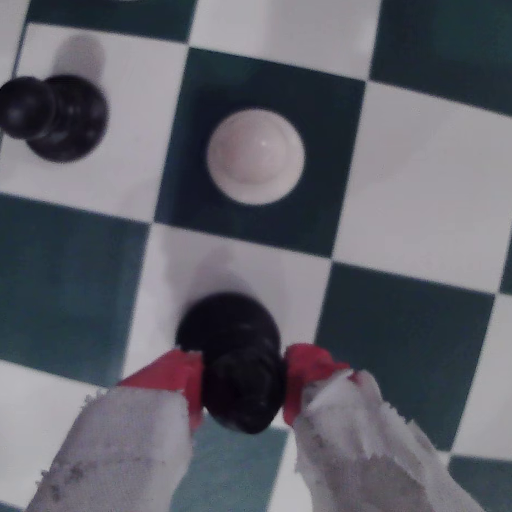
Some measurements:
In photo terms, if a rope tied to the black pawn at (55,115) is pulled rightwards, does the black pawn at (55,115) move away from the centre or toward the centre? Return JSON. Answer: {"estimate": "toward the centre"}
If you trim the photo inward from its left edge, which gets cut off first, the black pawn at (55,115) or the white pawn at (254,155)? Return JSON. Answer: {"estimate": "the black pawn"}
